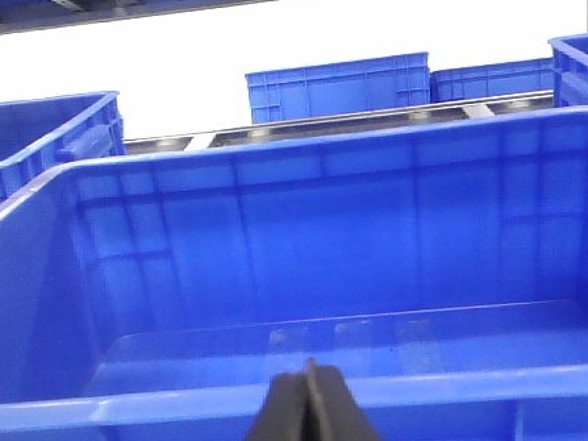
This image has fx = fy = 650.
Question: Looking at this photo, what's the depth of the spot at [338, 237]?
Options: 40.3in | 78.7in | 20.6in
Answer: 20.6in

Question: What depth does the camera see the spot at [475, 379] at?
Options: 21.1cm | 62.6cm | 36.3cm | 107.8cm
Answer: 21.1cm

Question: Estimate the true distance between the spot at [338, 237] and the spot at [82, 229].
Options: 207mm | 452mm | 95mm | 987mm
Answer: 207mm

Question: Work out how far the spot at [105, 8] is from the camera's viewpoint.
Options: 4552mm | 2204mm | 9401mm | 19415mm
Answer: 2204mm

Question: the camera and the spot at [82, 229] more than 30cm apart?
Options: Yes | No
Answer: Yes

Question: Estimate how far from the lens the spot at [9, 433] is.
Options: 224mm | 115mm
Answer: 224mm

